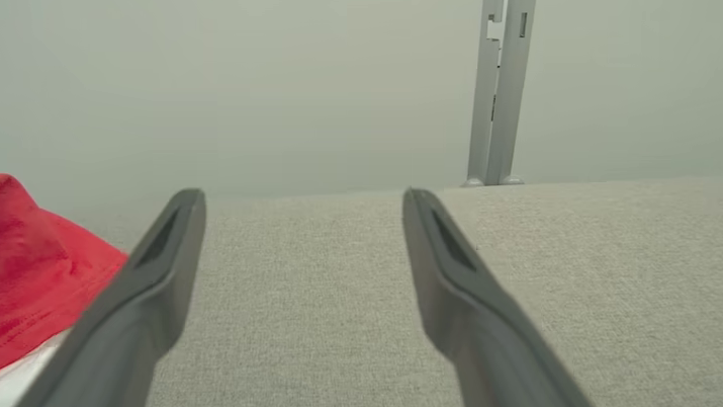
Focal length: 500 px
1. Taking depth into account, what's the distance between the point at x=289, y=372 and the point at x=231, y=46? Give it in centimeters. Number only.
54.6
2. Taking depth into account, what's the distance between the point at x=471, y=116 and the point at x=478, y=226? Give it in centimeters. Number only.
40.1
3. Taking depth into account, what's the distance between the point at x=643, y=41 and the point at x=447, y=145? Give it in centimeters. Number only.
32.0
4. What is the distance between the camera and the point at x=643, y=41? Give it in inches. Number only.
30.9
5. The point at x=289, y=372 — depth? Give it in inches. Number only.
11.2
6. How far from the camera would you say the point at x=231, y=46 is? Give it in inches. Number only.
27.4
